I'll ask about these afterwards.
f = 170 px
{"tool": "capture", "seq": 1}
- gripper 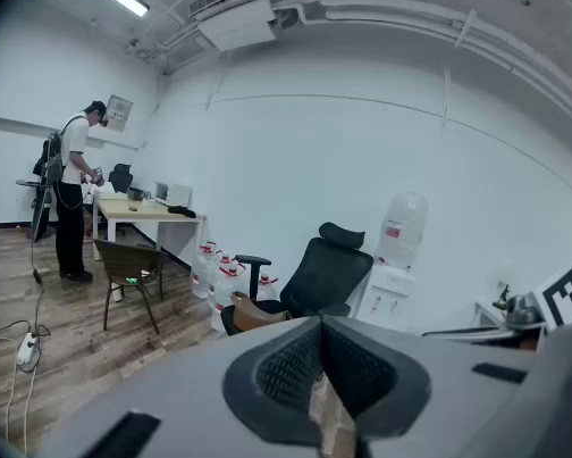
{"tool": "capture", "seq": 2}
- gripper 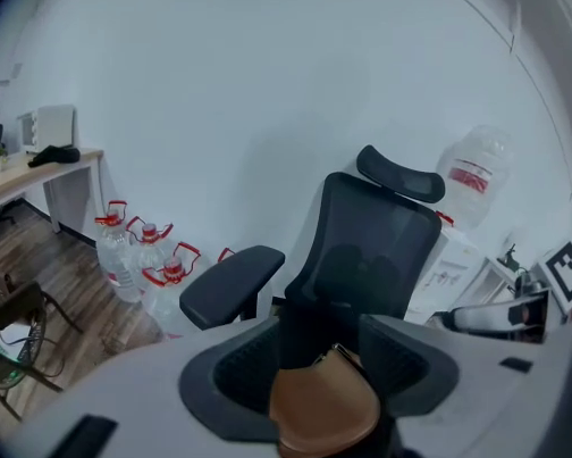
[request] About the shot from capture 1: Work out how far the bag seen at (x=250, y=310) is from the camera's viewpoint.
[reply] Approximately 79.5 cm.
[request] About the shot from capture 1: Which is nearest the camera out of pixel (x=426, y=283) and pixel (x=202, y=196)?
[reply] Pixel (x=426, y=283), I think.
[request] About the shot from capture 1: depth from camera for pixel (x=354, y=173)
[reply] 121.3 cm.
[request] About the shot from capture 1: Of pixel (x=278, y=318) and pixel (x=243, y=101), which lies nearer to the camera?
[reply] Pixel (x=278, y=318) sits closer.
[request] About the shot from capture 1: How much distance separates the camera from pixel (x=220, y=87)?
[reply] Estimated at 182.3 cm.
